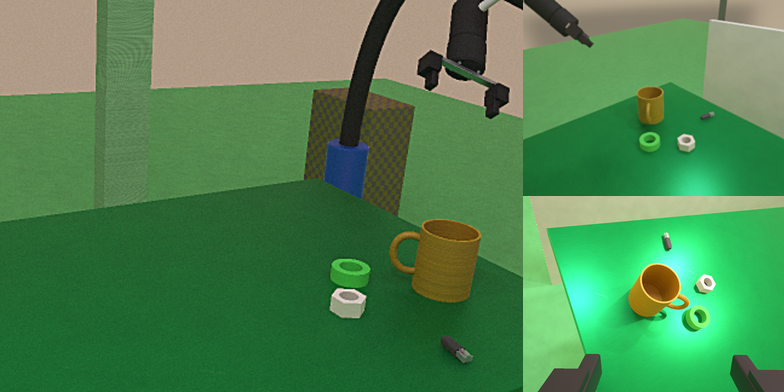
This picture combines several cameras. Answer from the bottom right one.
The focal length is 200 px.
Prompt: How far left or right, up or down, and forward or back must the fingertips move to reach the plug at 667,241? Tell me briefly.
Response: 0.025 m right, 0.065 m up and 0.381 m forward from the fingertips.

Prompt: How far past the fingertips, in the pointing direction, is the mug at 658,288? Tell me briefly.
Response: It's 0.290 m.

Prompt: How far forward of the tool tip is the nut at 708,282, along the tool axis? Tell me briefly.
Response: The nut at 708,282: 0.350 m.

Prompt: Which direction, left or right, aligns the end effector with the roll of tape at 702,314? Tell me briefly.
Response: That's right.

